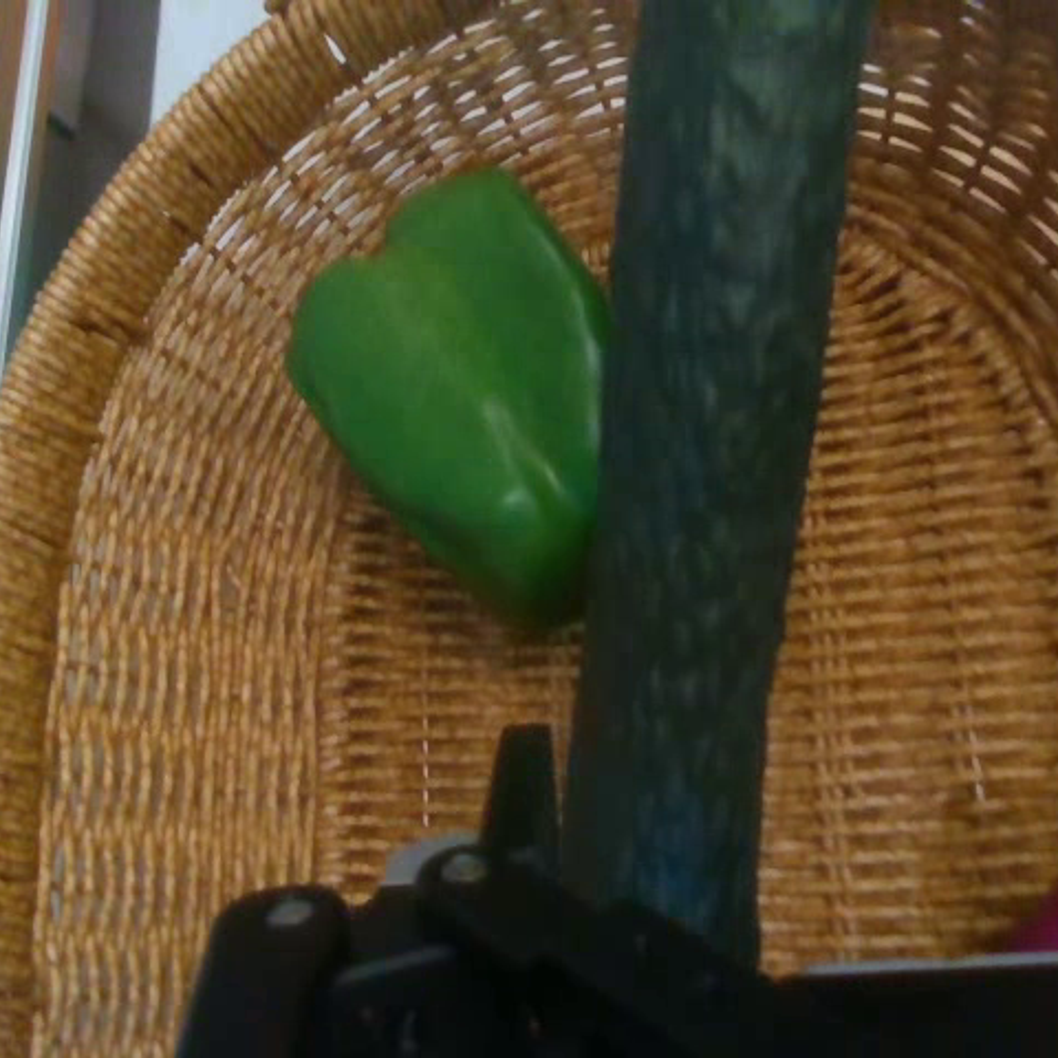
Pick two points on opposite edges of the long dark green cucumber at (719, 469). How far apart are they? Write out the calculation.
True size ~ 3.4 cm
Endpoints: (603, 455), (805, 480)
Apparent size = sqrt((805 - 603)**2 + (480 - 455)**2) = 204 px
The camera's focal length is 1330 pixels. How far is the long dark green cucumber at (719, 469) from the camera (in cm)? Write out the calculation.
Distance = focal length * true size / apparent size = 1330 * 3.4 / 204 = 22.2 cm
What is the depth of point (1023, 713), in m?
0.257
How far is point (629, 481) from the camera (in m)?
0.221
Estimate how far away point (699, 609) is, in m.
0.216
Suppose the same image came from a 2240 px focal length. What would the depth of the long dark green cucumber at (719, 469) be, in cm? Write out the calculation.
Distance = focal length * true size / apparent size = 2240 * 3.4 / 204 = 37.3 cm
